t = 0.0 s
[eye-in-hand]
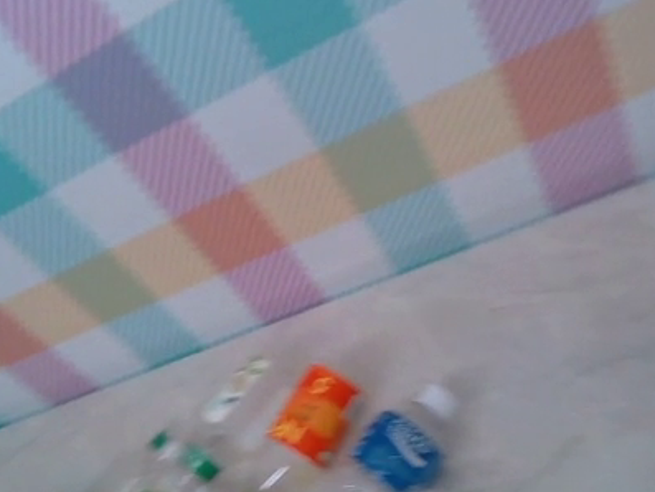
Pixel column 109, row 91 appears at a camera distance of 0.59 m.
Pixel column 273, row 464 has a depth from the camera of 0.59 m.
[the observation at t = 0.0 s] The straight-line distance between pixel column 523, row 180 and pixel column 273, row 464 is 0.37 m.
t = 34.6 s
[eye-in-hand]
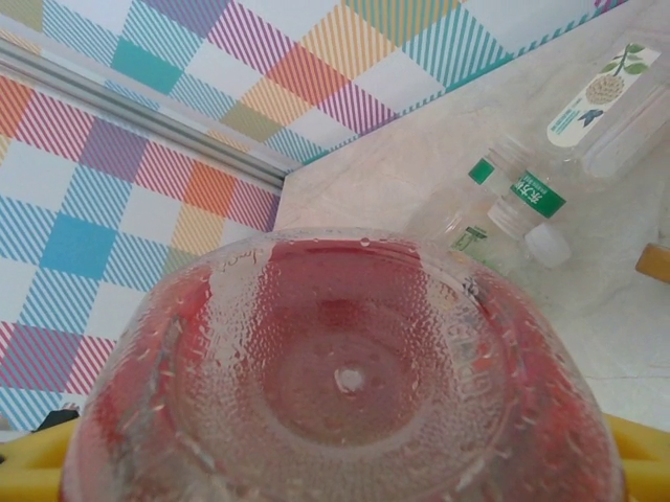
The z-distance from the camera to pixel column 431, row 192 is 0.47 m.
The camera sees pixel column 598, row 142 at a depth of 0.29 m.
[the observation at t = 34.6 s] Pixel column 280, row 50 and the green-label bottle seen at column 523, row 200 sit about 0.36 m from each other.
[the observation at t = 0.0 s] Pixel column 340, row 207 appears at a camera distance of 0.67 m.
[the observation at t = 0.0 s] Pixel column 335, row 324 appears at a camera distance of 0.70 m.
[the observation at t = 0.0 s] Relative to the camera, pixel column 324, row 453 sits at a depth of 0.54 m.
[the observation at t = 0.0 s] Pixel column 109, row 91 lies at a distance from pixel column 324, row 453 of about 0.37 m.
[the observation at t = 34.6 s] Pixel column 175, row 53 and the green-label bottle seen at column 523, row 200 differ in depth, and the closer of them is the green-label bottle seen at column 523, row 200.
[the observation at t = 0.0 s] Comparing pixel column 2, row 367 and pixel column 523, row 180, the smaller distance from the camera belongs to pixel column 523, row 180.
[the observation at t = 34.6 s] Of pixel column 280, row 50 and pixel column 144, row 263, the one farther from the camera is pixel column 144, row 263.
